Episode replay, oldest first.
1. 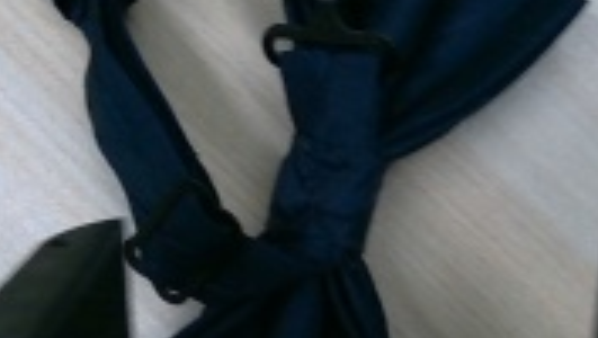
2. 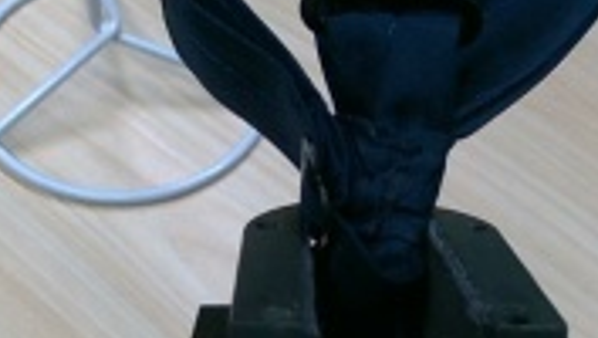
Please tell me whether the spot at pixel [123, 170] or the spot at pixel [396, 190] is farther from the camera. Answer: spot at pixel [123, 170]
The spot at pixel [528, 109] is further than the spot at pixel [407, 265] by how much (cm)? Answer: 27.1
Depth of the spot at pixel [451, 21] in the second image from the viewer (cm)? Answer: 8.3
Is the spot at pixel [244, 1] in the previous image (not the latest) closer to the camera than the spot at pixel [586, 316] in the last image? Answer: yes
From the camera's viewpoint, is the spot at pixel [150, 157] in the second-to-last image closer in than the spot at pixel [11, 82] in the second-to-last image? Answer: yes
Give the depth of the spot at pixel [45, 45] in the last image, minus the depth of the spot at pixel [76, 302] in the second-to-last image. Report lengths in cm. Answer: 26.7
